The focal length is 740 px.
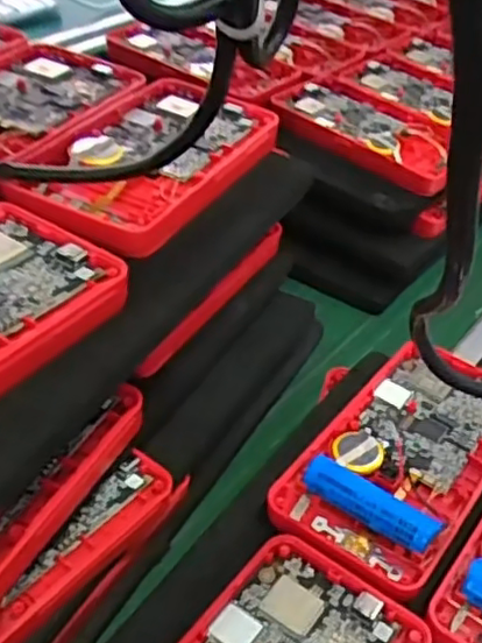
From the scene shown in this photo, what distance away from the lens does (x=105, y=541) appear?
0.26 metres

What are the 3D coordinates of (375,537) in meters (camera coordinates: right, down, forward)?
(0.047, 0.076, 0.249)

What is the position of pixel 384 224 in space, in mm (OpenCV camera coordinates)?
(84, -55, 428)

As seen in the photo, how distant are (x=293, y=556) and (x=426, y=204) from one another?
0.814 ft

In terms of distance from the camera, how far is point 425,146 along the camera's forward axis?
444 millimetres

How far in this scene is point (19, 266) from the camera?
0.817ft

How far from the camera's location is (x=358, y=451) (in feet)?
0.90

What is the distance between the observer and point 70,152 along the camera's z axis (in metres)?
0.30

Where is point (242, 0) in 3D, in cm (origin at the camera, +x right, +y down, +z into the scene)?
(0.1, -7.4, 18.2)

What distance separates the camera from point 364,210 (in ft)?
1.41

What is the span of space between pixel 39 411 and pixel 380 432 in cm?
13.4

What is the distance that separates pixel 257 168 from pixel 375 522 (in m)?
0.16

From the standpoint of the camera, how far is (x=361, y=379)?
0.33 metres

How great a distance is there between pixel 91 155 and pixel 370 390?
0.14 m

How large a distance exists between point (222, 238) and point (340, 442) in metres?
0.09

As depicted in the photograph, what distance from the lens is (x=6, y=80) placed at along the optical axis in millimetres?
352

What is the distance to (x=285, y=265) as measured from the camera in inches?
14.91
